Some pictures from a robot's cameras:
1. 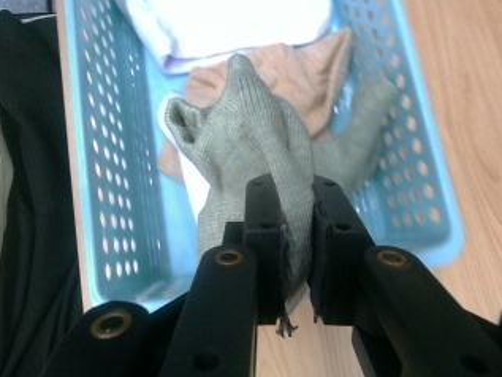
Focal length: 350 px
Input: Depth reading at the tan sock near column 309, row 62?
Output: about 28.5 centimeters
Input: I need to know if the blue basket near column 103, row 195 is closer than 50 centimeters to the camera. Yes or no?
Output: yes
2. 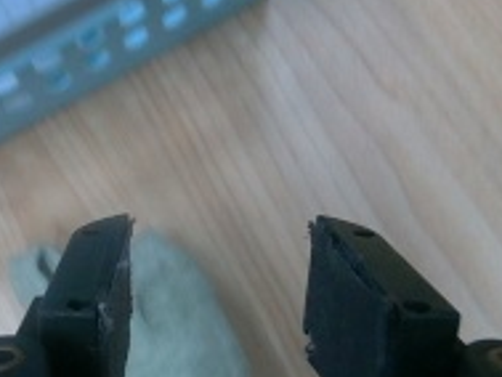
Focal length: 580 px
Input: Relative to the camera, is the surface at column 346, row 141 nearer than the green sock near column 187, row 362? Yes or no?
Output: no
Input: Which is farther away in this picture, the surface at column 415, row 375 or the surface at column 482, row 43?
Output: the surface at column 482, row 43
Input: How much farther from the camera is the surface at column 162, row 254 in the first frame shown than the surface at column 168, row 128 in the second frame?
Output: 5.4 centimeters
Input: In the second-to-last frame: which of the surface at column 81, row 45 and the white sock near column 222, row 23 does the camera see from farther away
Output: the white sock near column 222, row 23
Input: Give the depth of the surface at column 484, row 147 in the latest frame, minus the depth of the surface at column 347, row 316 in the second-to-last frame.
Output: 13.9 centimeters
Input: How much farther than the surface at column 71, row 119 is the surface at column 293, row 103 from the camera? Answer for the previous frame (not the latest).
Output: about 7.4 centimeters
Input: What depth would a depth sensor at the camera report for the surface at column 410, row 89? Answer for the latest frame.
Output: about 22.4 centimeters
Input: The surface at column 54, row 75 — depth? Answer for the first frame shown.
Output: about 30.9 centimeters
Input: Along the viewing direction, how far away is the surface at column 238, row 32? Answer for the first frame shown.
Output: about 28.4 centimeters
